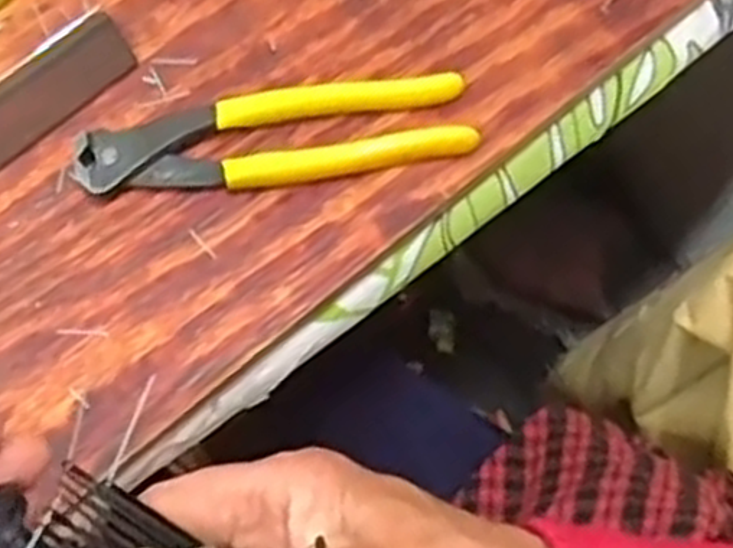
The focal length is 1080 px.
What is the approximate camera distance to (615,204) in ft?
4.025

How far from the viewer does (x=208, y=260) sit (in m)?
0.439

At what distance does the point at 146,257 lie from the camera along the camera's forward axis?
0.436 meters

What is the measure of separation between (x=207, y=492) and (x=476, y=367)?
36.69 inches

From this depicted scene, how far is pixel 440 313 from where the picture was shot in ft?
4.011

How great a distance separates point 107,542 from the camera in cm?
28.7

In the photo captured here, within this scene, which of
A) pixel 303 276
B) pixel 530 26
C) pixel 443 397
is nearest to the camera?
pixel 303 276

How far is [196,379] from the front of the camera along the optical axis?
16.45 inches

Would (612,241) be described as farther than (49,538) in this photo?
Yes

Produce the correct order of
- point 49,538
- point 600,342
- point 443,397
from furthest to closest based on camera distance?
point 443,397 → point 600,342 → point 49,538

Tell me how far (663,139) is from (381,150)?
2.430ft

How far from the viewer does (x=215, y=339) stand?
0.424 meters

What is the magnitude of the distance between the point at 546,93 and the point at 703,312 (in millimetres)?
277

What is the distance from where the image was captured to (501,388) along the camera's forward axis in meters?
1.211

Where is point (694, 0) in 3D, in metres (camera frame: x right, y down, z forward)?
(0.152, -0.127, 0.509)

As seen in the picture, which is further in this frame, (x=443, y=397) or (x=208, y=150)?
(x=443, y=397)

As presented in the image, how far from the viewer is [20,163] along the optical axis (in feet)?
1.481

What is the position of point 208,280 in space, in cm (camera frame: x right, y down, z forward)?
(-6.5, 0.3, 43.9)

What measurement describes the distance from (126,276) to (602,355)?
650mm

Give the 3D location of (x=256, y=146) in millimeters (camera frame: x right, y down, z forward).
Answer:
(-47, -55, 459)

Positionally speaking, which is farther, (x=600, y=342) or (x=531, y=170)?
(x=600, y=342)

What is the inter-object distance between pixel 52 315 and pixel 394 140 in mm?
158

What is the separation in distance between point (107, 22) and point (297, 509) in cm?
25.7
